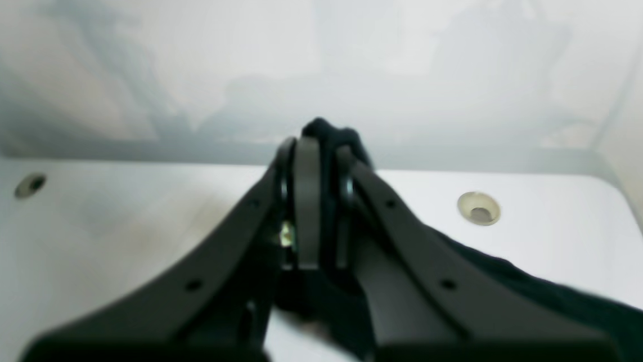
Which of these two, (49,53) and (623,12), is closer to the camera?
(623,12)

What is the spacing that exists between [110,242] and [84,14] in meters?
0.384

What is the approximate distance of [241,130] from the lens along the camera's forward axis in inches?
24.14

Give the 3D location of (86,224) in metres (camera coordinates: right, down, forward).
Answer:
(-0.447, 0.083, 0.586)

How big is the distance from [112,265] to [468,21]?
675 mm

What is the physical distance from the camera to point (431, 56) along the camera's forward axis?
0.455 m

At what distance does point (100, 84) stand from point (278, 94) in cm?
34.5

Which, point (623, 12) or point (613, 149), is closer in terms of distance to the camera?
point (623, 12)

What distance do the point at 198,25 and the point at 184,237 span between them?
0.353 m

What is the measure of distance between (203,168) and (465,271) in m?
0.652

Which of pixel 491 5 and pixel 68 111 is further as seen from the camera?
pixel 68 111

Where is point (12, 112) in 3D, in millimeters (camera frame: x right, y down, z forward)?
(-678, -151, 664)

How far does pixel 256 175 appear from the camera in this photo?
2.054ft

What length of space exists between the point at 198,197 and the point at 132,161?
25.2 cm

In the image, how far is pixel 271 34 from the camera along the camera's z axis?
0.463 metres

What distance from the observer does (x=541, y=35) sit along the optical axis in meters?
0.417

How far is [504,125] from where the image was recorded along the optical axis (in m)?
0.526

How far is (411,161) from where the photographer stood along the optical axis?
61.2 cm

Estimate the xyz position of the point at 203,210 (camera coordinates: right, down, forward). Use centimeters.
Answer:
(-22.2, 5.5, 58.4)

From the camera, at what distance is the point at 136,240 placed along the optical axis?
1.819 ft

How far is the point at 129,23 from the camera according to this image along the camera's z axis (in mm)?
484
